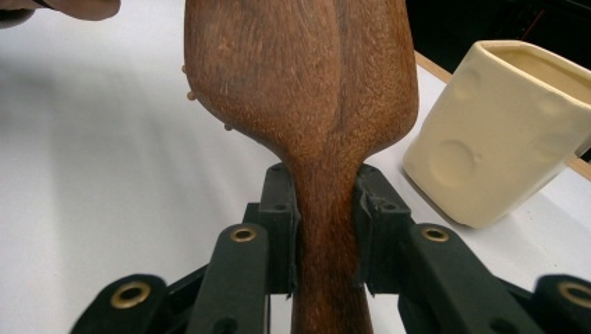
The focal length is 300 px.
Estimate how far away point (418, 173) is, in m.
0.23
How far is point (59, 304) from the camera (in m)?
0.13
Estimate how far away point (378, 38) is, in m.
0.09
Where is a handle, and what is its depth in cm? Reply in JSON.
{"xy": [324, 230], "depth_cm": 8.4}
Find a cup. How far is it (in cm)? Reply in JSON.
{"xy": [489, 139], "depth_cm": 18.2}
